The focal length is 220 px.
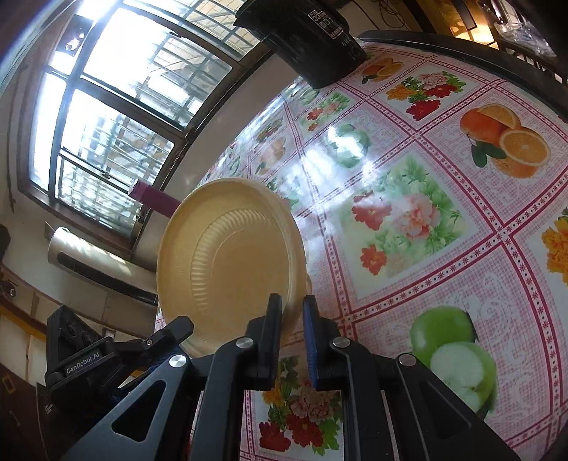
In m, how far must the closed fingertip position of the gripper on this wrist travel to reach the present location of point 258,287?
0.042

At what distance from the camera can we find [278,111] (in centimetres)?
46.7

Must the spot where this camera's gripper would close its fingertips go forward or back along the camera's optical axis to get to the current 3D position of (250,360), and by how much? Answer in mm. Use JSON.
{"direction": "back", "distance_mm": 57}

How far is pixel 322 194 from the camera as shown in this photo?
8.91 inches

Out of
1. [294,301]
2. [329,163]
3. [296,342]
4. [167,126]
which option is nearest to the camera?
[294,301]

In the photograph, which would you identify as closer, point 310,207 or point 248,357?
point 248,357

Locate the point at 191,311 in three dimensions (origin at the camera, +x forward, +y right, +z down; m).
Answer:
(0.173, -0.086, 0.059)

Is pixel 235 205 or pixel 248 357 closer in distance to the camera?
pixel 248 357

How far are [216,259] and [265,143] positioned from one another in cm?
32.7

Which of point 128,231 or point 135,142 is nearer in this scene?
point 135,142

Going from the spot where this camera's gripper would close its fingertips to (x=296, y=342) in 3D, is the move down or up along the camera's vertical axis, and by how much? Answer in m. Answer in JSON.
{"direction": "down", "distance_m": 0.047}

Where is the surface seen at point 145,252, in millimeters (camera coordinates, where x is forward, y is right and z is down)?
(1798, -1404, 81)

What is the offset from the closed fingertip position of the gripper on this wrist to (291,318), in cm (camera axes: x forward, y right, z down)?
(-1.3, 0.0, 0.5)

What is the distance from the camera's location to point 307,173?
262mm

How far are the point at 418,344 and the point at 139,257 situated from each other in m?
2.359

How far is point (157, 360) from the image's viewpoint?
0.126 meters

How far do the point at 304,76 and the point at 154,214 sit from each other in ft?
5.358

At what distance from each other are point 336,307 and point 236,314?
0.258 feet

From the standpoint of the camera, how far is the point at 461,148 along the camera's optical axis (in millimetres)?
123

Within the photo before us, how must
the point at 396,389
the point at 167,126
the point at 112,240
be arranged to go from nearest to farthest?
the point at 396,389
the point at 167,126
the point at 112,240

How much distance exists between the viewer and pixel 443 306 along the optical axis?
0.337 feet

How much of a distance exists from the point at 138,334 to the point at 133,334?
0.057 meters

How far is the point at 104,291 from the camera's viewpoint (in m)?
1.587

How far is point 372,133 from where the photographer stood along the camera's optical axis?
206 mm

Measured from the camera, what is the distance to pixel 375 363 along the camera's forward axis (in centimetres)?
6.8

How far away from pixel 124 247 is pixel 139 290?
19.67 inches

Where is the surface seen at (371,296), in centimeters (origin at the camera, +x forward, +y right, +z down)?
(14.3, 5.7, 3.7)
